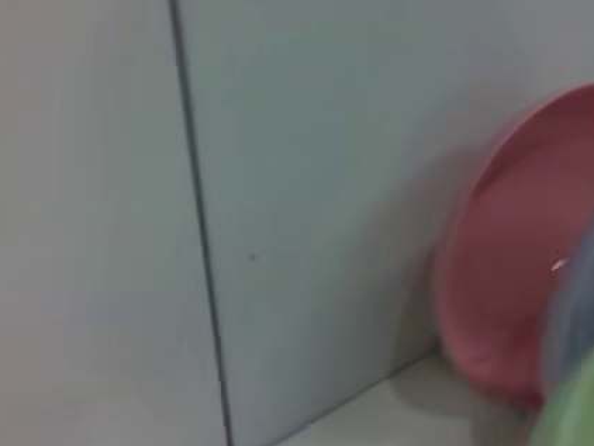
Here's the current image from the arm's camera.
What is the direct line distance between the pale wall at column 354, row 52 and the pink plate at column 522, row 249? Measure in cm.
17.8cm
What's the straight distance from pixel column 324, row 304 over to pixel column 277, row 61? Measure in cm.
16.1cm
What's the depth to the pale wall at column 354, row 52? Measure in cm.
43.1cm
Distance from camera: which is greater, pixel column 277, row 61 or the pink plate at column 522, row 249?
The pink plate at column 522, row 249
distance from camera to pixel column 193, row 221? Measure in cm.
41.5cm
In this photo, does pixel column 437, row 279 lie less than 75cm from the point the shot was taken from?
Yes
